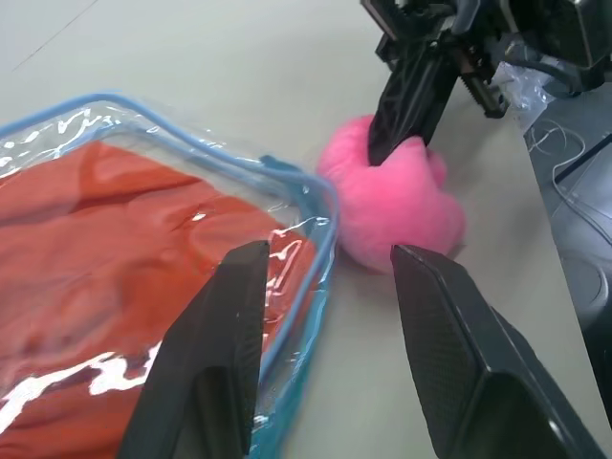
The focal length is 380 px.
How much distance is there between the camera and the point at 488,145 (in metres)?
0.25

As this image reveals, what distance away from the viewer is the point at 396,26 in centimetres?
19.2

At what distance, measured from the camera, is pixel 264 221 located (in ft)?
0.65

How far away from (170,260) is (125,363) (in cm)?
5.0

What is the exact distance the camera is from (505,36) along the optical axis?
7.51 inches

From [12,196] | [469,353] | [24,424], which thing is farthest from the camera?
[12,196]

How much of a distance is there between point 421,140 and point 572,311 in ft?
0.37

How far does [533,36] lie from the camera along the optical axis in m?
0.18

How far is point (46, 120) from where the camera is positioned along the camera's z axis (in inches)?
10.13

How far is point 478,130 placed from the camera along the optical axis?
0.26 m

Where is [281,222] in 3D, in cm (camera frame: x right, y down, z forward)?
(-1.3, -0.5, 20.2)

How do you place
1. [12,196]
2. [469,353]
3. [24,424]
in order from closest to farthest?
[469,353]
[24,424]
[12,196]

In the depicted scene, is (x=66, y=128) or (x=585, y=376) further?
(x=66, y=128)

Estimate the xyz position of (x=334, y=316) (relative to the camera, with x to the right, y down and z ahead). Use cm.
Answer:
(1.3, 3.9, 17.3)

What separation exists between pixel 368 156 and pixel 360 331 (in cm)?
8.5

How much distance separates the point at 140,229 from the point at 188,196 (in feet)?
0.10

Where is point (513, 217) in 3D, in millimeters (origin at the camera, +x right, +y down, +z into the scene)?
(120, -8, 217)

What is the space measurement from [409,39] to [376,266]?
119 mm

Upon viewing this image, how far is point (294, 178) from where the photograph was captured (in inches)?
8.44

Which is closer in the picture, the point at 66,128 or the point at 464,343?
the point at 464,343

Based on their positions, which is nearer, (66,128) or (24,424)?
(24,424)

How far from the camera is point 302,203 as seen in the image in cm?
20.9

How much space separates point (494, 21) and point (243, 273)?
0.19 m
